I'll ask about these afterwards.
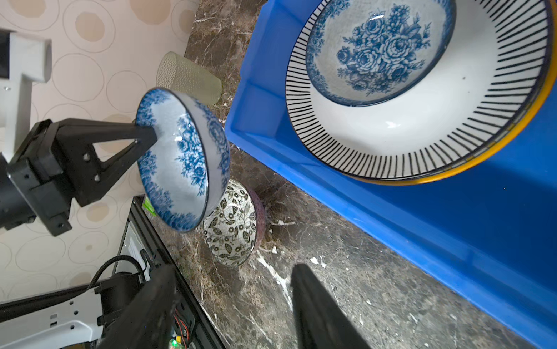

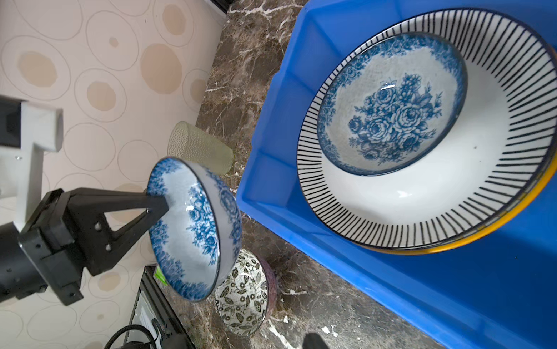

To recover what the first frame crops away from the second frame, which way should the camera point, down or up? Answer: Up
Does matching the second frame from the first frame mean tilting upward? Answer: Yes
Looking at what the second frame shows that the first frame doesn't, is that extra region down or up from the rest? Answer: Up
